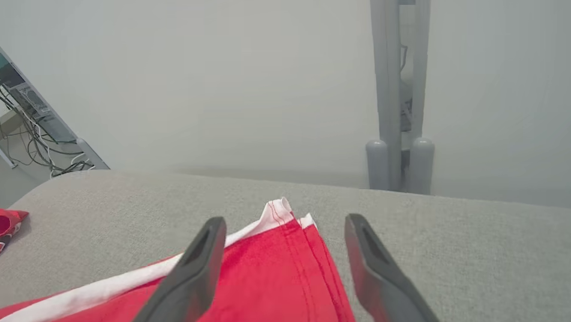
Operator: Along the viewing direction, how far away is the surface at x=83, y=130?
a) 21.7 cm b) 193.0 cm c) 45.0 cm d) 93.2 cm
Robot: d
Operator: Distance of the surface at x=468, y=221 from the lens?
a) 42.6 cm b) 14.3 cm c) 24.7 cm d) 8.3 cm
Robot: c
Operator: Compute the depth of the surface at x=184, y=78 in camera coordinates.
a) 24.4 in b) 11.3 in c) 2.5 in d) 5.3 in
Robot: a
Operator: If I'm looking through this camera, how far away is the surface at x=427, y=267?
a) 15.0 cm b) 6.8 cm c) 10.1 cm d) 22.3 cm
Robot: d
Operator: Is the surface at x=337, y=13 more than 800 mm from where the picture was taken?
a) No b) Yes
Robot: a
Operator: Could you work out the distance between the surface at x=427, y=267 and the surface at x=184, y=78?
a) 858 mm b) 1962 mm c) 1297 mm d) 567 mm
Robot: d
